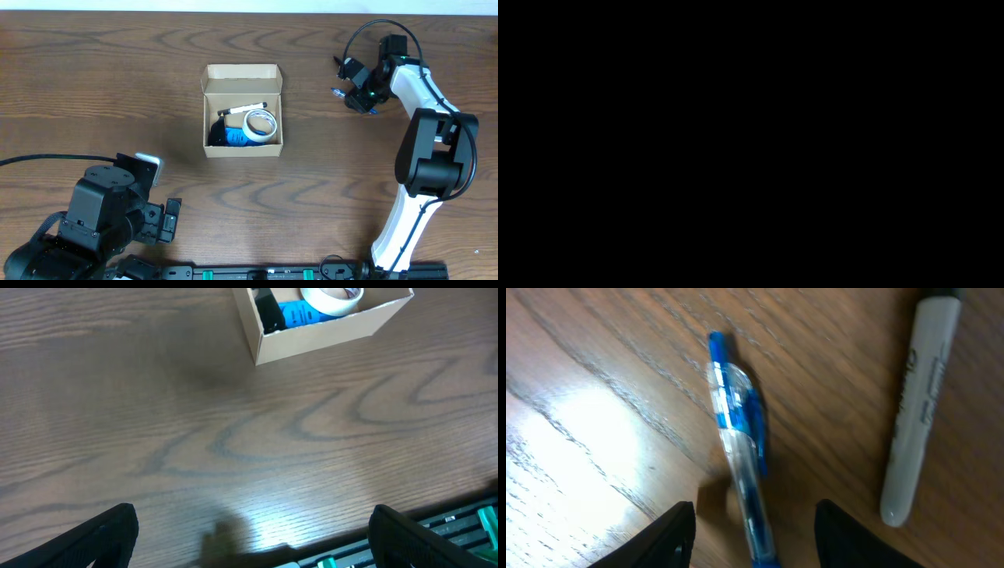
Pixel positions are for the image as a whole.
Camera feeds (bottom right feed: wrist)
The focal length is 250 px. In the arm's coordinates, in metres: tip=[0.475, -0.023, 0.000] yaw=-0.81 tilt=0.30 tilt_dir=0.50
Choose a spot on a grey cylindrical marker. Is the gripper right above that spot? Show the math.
Grey cylindrical marker: pixel (918, 404)
Going straight down, the gripper lands at: (751, 514)
Gap right in the picture ≈ 0.060 m
Gap up in the picture ≈ 0.043 m
Picture right, in the arm's axes = (cos(yaw), sin(yaw)) = (cos(-0.81), sin(-0.81)) = (0.689, -0.724)
Picture up, in the arm's axes = (-sin(yaw), cos(yaw)) = (0.724, 0.689)
Move = gap right × picture right + gap up × picture up = 0.060 × (0.689, -0.724) + 0.043 × (0.724, 0.689) = (0.072, -0.014) m
New position = tip + move = (0.475, -0.023) + (0.072, -0.014) = (0.547, -0.037) m
Distance to move = √(0.072² + (-0.014)²) = 0.073 m
Lined up (within 0.02 m)? 0.073 ≥ 0.02, so no
